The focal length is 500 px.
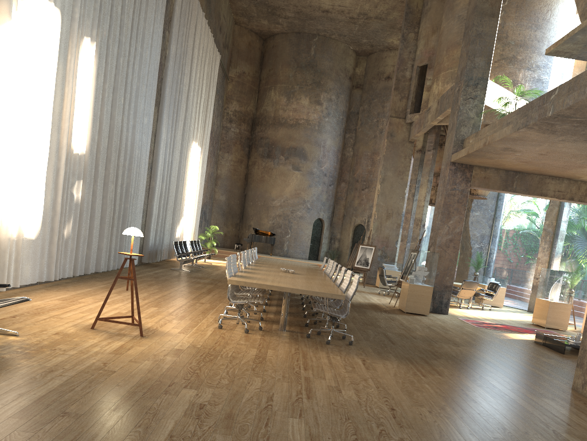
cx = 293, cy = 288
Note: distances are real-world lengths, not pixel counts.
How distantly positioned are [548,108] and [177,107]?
37.4 feet

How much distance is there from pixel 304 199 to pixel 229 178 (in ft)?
13.6

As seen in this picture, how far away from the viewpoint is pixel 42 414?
136 inches

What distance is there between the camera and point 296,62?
83.3 feet

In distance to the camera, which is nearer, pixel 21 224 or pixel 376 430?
pixel 376 430

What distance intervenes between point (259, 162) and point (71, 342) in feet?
73.5

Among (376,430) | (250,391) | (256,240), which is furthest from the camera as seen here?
(256,240)

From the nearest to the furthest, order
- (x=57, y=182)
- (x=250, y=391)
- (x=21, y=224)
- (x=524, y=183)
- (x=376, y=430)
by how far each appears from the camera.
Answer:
(x=376, y=430) → (x=250, y=391) → (x=21, y=224) → (x=57, y=182) → (x=524, y=183)

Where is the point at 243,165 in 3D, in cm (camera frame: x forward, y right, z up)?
(2719, -268, 666)

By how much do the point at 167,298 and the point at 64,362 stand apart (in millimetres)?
4659

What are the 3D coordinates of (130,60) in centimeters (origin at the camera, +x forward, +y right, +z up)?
(1119, -362, 506)

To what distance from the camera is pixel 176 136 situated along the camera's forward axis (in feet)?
52.4

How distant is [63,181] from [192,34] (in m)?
9.95

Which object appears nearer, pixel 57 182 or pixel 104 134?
pixel 57 182

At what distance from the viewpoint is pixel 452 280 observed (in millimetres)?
13013

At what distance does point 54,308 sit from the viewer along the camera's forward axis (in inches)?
277

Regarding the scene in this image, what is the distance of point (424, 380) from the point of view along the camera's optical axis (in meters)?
5.88

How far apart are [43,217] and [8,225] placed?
118 cm

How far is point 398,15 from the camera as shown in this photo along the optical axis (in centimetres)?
2192

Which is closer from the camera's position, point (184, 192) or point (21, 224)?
point (21, 224)

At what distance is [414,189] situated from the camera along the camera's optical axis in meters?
20.6

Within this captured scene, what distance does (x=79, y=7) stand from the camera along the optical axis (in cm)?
844

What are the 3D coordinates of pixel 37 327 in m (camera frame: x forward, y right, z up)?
(5.82, -2.95, -0.45)
